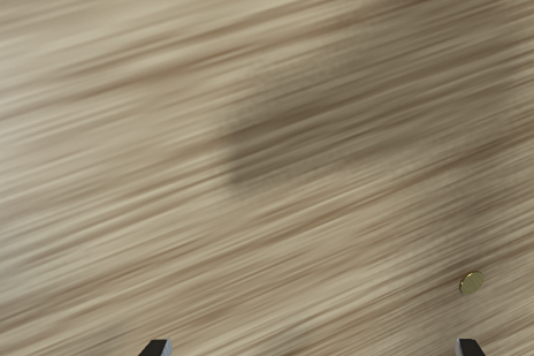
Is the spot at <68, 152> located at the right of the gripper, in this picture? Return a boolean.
False

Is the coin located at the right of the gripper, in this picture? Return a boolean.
True

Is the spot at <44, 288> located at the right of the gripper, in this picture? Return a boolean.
False

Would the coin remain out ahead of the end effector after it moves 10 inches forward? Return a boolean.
False

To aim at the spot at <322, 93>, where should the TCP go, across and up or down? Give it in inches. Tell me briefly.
Move 0.0 inches right and 2.1 inches up to align with the spot at <322, 93>.

